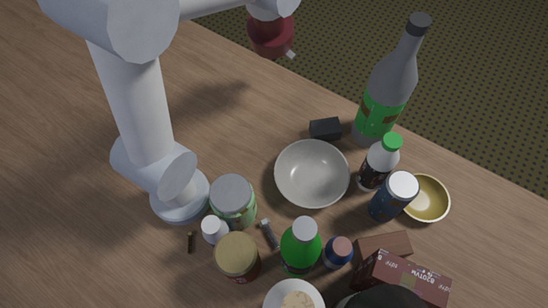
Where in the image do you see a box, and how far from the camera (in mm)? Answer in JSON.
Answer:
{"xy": [401, 275], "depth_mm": 427}

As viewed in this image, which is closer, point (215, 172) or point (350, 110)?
point (215, 172)

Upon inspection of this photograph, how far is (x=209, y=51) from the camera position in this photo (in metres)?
0.834

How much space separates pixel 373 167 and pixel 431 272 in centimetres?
19.4

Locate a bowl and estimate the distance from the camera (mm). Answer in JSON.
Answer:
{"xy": [429, 200], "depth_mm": 640}

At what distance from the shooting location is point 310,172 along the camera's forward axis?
67.2 centimetres

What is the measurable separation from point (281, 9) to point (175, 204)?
376mm

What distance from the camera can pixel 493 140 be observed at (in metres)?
1.713

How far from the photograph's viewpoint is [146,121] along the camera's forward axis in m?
0.400

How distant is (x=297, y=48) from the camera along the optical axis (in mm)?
2034

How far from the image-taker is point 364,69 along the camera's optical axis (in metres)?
1.945

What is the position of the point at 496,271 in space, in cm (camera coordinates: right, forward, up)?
(39.3, 58.2, -20.7)

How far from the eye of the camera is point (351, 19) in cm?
213.7

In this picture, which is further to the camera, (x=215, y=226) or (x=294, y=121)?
(x=294, y=121)

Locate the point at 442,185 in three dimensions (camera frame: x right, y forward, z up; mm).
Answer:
(322, 628, -60)

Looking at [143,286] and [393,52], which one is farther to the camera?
[143,286]

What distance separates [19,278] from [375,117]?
70.9 cm

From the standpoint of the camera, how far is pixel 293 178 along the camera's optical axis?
0.667m

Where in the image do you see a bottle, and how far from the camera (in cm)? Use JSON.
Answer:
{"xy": [337, 253], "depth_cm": 50.3}

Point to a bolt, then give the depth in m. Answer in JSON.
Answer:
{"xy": [269, 232], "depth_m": 0.607}

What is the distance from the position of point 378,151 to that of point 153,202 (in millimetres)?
416
